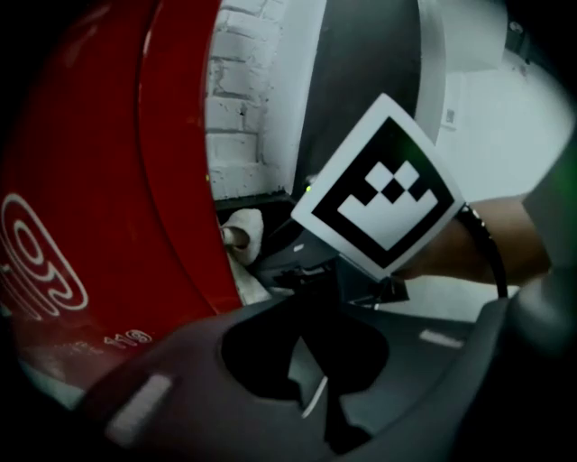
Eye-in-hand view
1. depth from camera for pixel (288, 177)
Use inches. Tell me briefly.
About 11.9 inches from the camera.
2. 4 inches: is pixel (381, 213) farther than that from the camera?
No
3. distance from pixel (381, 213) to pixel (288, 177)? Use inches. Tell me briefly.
Estimated: 10.4 inches.
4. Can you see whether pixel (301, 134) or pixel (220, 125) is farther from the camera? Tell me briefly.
Pixel (301, 134) is further away.
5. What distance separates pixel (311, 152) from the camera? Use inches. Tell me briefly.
Maybe 9.5 inches.
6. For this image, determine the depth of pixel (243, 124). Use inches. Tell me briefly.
The depth is 8.2 inches.
